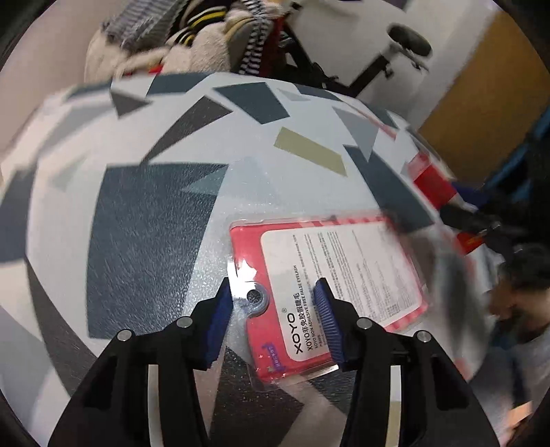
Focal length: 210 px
further back: point (118, 147) or point (356, 299):
Point (118, 147)
further back: point (232, 370) or point (448, 187):
Point (448, 187)
further back: point (290, 112) or point (231, 260):
Point (290, 112)
point (392, 186) ↔ point (448, 187) distance:
12.4cm
straight-line distance point (231, 260) to point (290, 112):
23.7cm
point (118, 147) to point (356, 299) straight line:
25.3cm
point (392, 186) depth:
24.2cm
